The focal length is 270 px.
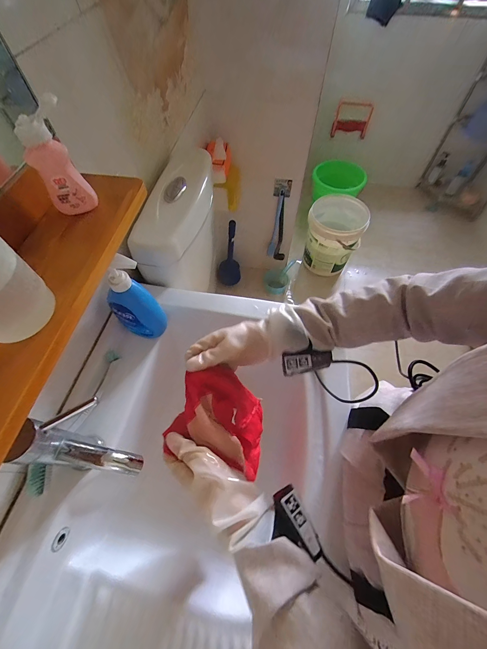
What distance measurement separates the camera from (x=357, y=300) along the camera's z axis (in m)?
0.355

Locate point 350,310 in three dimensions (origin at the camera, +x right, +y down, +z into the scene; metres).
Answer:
(0.141, -0.018, 0.355)

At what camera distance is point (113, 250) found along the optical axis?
34.2cm

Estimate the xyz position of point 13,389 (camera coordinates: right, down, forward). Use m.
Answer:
(-0.217, 0.061, 0.255)

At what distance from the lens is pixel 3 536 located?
1.326 feet

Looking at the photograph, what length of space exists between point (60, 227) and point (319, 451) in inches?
21.05

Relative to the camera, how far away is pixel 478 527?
180 mm

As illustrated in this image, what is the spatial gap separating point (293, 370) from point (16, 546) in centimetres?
50.2

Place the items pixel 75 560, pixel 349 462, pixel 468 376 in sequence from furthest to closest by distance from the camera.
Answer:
1. pixel 75 560
2. pixel 349 462
3. pixel 468 376

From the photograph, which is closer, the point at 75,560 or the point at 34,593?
the point at 34,593

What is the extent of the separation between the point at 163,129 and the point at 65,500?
0.848m

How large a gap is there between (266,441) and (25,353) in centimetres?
74.6

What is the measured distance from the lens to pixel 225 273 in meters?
1.643

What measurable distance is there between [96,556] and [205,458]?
0.354m

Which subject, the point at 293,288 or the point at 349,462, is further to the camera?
the point at 293,288

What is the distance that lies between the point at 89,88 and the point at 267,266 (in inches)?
48.90

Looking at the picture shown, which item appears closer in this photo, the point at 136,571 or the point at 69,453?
the point at 69,453

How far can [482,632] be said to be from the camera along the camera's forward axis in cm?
13.9

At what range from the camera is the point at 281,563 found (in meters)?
0.265

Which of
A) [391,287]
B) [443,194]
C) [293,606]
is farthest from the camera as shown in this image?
[443,194]

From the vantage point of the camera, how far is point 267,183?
4.106 feet

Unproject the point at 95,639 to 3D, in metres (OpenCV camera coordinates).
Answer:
(-0.228, 0.485, 0.415)

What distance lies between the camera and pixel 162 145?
70.2cm
